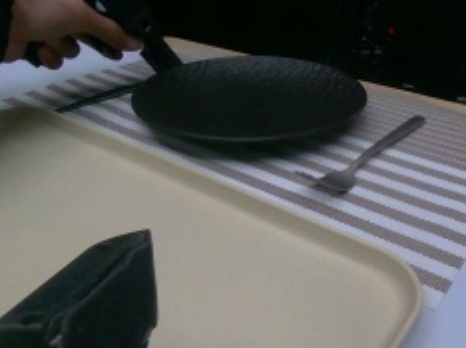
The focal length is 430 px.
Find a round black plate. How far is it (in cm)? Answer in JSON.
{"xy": [253, 98], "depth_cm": 41.6}
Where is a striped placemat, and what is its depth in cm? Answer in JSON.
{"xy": [419, 205], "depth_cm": 29.0}
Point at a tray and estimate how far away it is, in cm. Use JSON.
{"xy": [289, 301], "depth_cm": 21.6}
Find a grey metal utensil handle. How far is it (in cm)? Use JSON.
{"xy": [415, 122], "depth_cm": 39.1}
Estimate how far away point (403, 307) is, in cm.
21.2
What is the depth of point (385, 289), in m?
0.223
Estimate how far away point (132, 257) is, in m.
0.078
